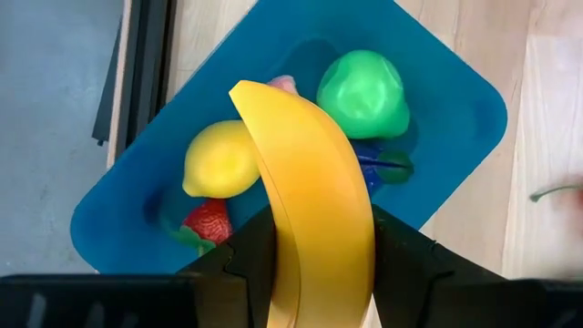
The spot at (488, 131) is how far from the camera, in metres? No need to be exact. 0.14 m
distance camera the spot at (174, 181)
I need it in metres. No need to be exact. 0.19 m
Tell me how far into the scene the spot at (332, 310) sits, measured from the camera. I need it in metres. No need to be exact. 0.08 m
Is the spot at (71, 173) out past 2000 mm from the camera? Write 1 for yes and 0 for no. 0
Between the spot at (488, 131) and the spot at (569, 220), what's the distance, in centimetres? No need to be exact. 12 cm
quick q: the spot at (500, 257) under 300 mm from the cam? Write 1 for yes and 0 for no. 1
